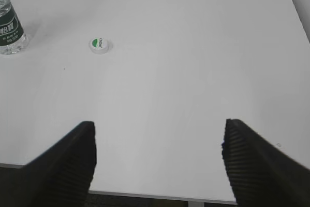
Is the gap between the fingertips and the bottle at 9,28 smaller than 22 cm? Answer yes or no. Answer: no
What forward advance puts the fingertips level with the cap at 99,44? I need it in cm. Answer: approx. 35.5 cm
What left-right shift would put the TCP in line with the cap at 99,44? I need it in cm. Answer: left 10.6 cm
